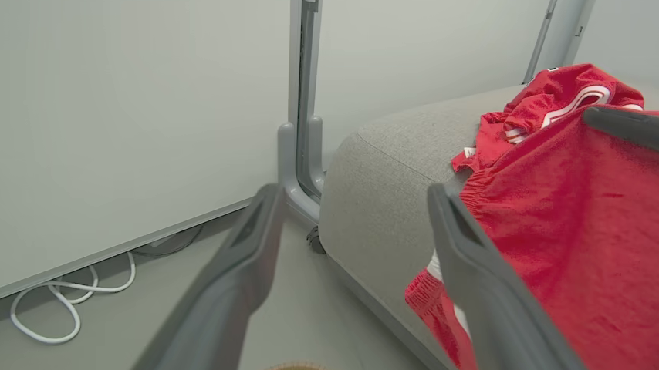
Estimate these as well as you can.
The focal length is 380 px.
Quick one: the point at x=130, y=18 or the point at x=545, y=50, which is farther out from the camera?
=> the point at x=545, y=50
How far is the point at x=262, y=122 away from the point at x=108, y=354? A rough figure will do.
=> 0.48 m
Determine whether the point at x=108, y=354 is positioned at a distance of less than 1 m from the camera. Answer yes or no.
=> yes
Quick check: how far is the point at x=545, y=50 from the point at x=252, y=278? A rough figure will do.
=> 1.69 m
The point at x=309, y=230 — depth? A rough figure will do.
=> 0.91 m
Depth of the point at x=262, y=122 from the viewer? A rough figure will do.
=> 0.79 m
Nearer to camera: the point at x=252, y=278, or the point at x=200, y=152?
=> the point at x=252, y=278
